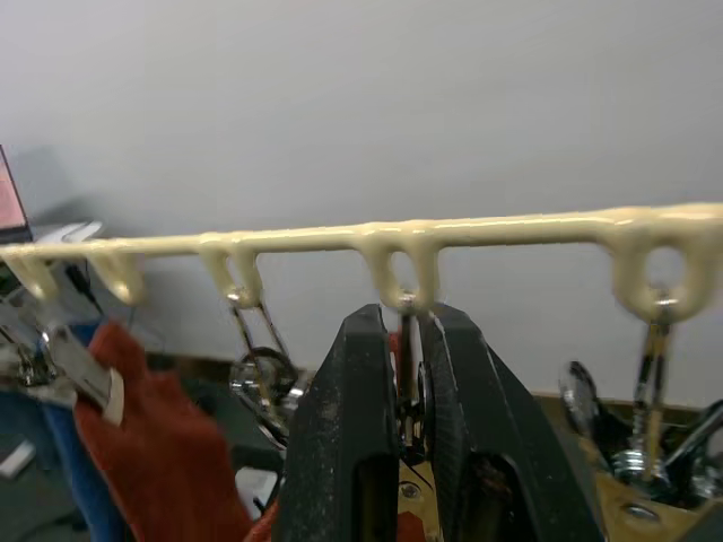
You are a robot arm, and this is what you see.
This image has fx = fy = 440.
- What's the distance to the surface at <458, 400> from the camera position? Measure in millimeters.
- 67 millimeters.
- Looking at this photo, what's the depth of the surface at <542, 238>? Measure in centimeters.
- 8.9 centimeters.
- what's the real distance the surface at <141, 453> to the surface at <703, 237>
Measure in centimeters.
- 17.8 centimeters.
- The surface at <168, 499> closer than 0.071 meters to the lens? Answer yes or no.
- No.
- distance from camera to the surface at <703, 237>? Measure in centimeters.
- 8.1 centimeters.
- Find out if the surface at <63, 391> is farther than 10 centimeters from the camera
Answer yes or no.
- Yes.
